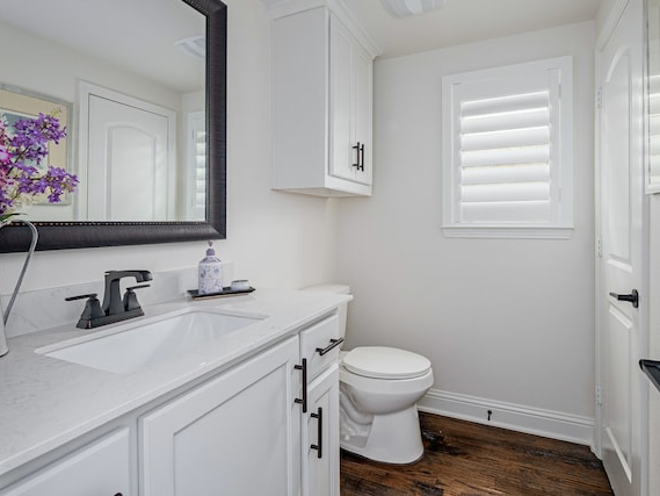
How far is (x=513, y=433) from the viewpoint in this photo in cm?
227

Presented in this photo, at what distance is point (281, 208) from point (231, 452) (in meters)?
1.40

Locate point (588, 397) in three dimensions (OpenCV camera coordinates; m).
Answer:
(1.41, 0.82, 2.18)

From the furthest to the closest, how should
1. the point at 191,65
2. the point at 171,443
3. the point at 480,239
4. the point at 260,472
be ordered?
the point at 480,239 > the point at 191,65 > the point at 260,472 > the point at 171,443

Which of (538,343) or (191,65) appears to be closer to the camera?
(191,65)

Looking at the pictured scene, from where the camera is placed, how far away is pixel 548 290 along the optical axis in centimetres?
225

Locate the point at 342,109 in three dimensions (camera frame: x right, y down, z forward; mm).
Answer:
(65, -719, 2047)

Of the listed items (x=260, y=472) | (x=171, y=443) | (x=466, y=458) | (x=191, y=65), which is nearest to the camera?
(x=171, y=443)

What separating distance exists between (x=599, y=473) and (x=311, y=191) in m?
1.97

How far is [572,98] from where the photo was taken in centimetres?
216

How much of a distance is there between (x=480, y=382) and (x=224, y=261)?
1.72 metres

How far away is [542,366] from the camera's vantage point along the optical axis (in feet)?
7.47

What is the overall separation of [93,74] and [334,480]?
161 centimetres

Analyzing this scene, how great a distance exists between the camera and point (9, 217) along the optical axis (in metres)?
0.82

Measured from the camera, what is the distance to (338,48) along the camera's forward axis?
78.0 inches

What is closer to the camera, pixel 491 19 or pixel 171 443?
pixel 171 443

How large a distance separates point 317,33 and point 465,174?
1181 mm

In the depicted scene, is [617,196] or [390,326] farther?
[390,326]

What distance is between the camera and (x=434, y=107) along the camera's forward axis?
248 cm

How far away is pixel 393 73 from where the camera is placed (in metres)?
2.59

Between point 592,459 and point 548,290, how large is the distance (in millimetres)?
864

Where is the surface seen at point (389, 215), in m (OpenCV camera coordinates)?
(0.39, -0.22, 2.62)

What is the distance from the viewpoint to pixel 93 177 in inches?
45.8
